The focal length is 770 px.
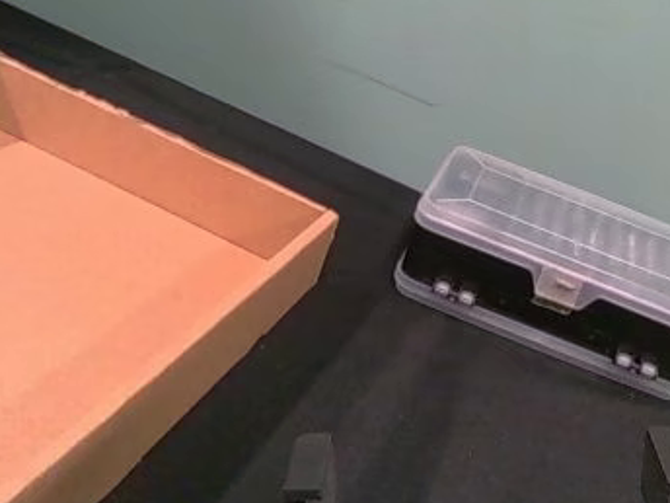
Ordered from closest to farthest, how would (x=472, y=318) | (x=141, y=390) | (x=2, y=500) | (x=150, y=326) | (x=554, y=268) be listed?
(x=2, y=500) < (x=141, y=390) < (x=150, y=326) < (x=554, y=268) < (x=472, y=318)

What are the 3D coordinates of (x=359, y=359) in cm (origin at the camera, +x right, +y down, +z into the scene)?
(1.1, 4.6, 33.5)

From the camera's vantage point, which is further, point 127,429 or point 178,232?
point 178,232

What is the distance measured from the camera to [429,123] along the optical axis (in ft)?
2.450

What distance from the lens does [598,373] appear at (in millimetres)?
368

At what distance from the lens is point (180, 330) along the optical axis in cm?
32.1

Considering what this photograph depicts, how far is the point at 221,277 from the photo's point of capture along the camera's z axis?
1.168 ft

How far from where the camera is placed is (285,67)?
0.793 m

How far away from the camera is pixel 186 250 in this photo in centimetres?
36.7

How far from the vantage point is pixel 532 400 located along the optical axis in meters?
0.342

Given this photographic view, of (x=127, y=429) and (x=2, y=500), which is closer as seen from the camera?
(x=2, y=500)

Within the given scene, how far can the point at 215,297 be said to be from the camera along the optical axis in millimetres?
345

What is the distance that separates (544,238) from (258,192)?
138mm

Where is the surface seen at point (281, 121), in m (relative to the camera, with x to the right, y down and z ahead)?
(-0.056, -0.139, 0.825)

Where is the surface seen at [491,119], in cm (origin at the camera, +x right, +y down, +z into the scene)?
(15.0, -12.6, 71.7)

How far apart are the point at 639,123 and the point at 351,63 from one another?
0.936 feet

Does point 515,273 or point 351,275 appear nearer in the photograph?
point 515,273

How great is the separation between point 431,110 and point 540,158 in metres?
0.116

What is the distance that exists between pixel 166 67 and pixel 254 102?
113 mm

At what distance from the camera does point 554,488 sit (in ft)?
0.989

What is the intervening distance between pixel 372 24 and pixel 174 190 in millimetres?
410

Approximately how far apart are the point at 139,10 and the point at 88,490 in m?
0.708

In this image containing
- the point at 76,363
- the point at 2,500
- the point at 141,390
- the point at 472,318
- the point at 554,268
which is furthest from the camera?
the point at 472,318
